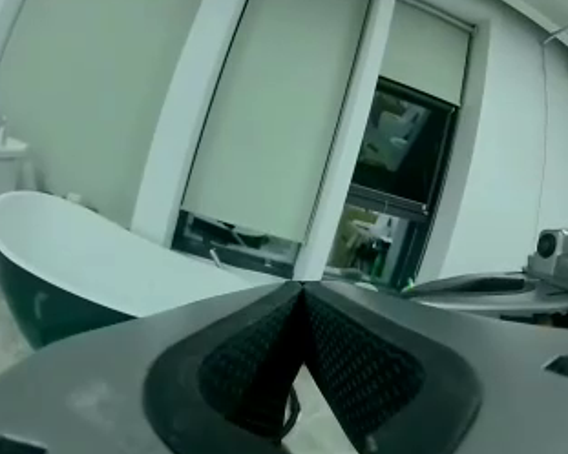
The spot at column 459, row 205 closer than 2.9 ft to the lens? (Y/N)
N.
I need to know: is the spot at column 426, row 227 over 2.5 ft from the camera? (Y/N)
Y.
depth of the spot at column 212, row 228
5.8 ft.
Checking: how far is the spot at column 256, row 232 from my camera right now?
5.7 ft.
